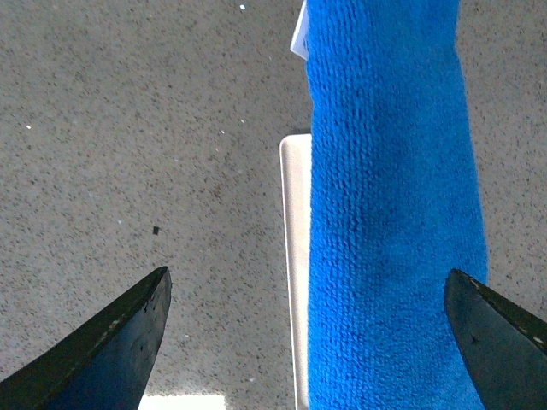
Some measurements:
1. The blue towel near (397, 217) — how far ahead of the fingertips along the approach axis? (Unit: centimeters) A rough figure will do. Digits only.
3
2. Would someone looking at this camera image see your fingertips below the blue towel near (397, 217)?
yes
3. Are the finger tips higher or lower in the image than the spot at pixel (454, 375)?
higher
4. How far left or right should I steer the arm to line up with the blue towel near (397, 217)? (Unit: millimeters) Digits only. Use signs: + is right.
39
